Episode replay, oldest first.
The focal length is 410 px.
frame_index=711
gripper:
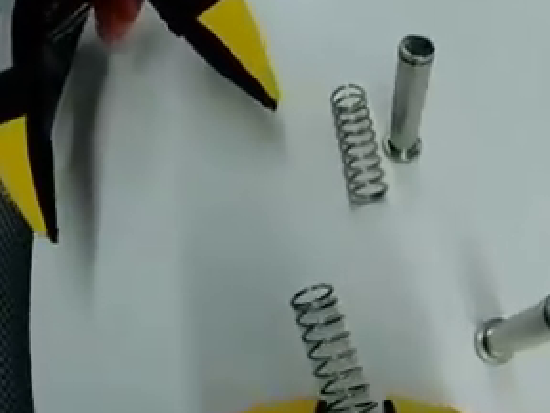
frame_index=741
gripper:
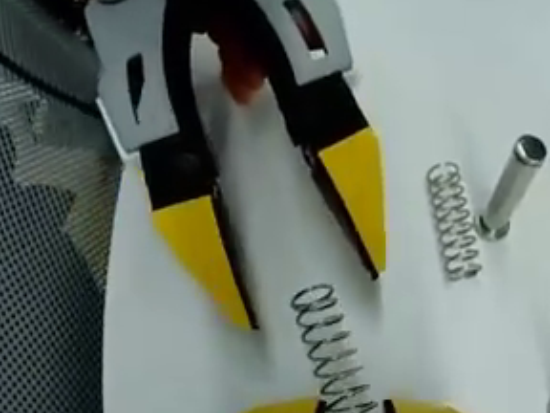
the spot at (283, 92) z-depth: 14 centimetres
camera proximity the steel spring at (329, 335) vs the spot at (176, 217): the spot at (176, 217)
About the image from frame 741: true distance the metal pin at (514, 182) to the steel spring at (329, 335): 9 centimetres
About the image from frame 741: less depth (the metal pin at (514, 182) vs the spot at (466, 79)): the metal pin at (514, 182)
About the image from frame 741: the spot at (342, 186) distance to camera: 13 centimetres
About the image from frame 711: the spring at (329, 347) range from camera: 14 centimetres
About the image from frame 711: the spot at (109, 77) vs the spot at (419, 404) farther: the spot at (109, 77)
